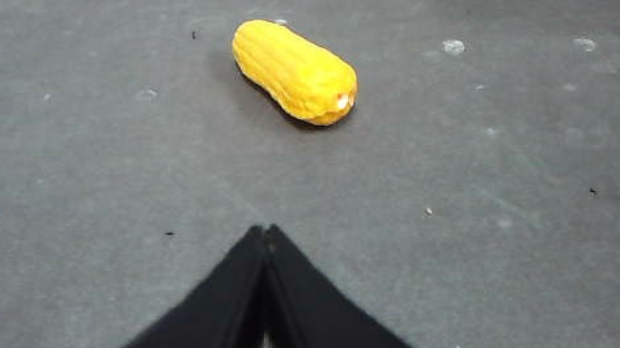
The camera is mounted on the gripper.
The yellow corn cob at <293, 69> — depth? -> 0.364 m
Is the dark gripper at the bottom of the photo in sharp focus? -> No, it is blurry.
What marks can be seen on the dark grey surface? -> The surface has pale scuffs and spots, along with a few small dark specks.
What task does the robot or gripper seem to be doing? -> It seems to be approaching the yellow object on the surface, perhaps to pick it up.
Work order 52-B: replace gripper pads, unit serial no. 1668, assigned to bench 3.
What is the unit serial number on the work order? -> The unit serial number is 1668.
